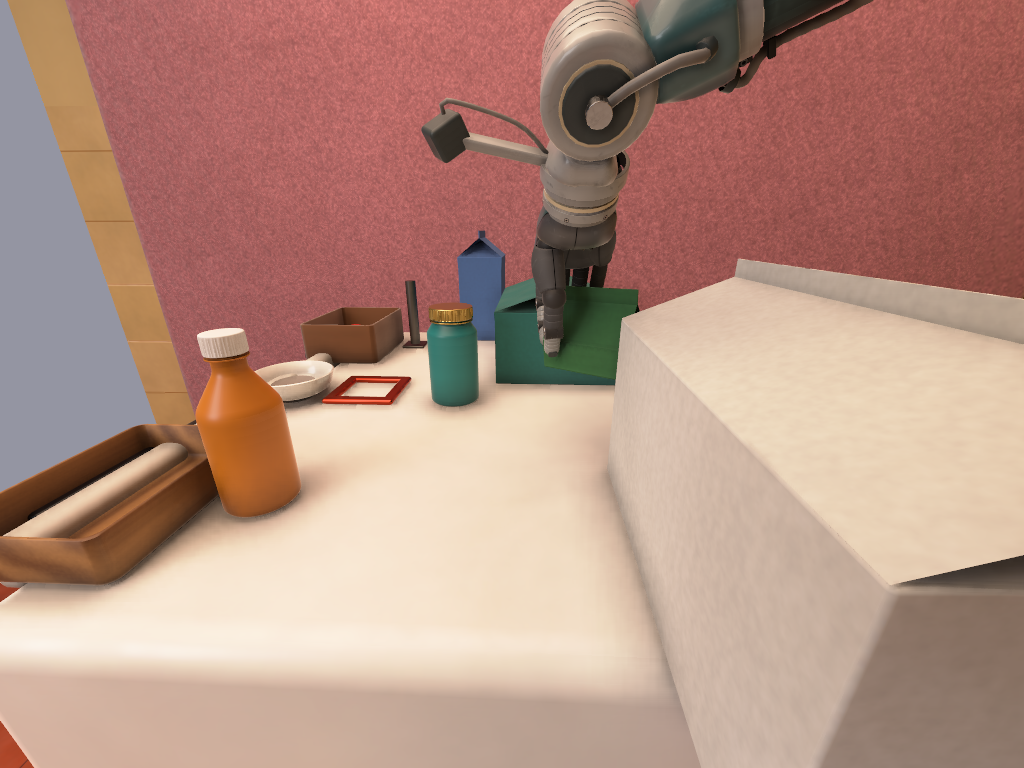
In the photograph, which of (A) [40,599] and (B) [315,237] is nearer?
(A) [40,599]

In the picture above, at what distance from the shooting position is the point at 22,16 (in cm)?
123.7

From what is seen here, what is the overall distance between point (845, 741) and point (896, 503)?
0.06 metres

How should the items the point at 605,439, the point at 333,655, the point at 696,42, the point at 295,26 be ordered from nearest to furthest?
the point at 696,42 → the point at 333,655 → the point at 605,439 → the point at 295,26

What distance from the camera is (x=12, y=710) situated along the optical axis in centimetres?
25.2

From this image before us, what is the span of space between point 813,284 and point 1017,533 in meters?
0.19

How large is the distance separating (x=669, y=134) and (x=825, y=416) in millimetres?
1224

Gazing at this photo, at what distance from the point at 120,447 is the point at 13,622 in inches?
6.98

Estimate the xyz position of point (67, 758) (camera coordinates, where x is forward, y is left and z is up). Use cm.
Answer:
(26.9, 29.7, -25.0)

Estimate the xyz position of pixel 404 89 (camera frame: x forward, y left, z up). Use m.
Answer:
(1.090, 0.291, 0.796)

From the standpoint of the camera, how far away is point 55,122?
1338 mm

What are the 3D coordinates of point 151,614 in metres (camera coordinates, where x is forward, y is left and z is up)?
(0.250, 0.223, -0.143)

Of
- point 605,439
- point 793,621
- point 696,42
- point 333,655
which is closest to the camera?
point 793,621

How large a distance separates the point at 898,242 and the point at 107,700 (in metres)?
1.75

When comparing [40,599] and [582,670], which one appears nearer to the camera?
[582,670]

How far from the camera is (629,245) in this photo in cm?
120.5

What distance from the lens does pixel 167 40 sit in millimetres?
1075

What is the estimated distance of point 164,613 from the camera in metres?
0.25

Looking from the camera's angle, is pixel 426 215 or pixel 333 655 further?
pixel 426 215

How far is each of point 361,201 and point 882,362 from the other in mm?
1308

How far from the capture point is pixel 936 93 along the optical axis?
1039 mm

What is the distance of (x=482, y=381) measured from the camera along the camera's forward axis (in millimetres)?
631

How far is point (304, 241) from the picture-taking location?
1.24 metres
